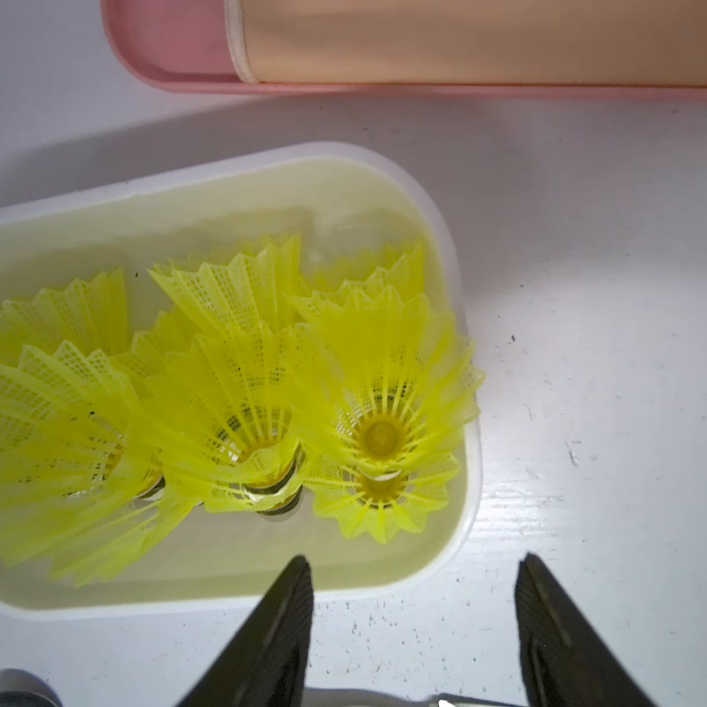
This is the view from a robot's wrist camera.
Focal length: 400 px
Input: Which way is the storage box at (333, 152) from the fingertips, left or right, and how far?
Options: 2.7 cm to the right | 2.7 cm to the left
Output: 2.7 cm to the left
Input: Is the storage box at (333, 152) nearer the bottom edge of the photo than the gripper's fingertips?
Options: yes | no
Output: no
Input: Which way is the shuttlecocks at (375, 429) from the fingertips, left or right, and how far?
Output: 1.3 cm to the left
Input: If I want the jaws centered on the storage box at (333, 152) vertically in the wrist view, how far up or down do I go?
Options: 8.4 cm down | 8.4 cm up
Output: 8.4 cm up
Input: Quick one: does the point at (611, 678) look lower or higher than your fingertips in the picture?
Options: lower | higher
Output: lower
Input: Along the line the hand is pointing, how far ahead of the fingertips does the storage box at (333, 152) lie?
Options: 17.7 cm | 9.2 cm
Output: 9.2 cm
